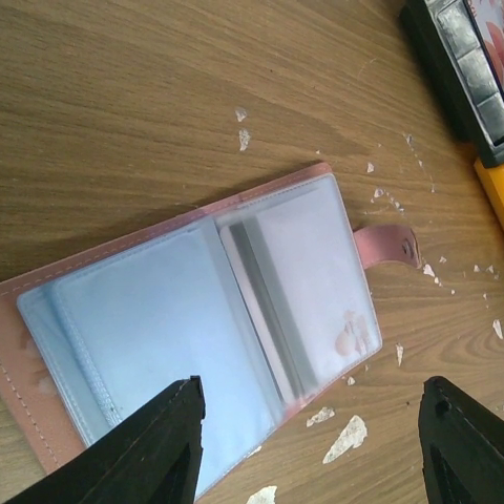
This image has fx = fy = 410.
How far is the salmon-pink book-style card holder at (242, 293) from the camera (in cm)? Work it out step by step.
Real size ~ 15.1 cm
Opposite edges: (17, 420), (367, 288)
Size in the image = sqrt((367 - 17)**2 + (420 - 288)**2) = 374 px
Depth = focal length * real size / size in the image = 410 * 15.1 / 374 = 16.6 cm
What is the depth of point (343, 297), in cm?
20.2
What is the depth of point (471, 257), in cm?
31.2
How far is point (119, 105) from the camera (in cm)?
14.5
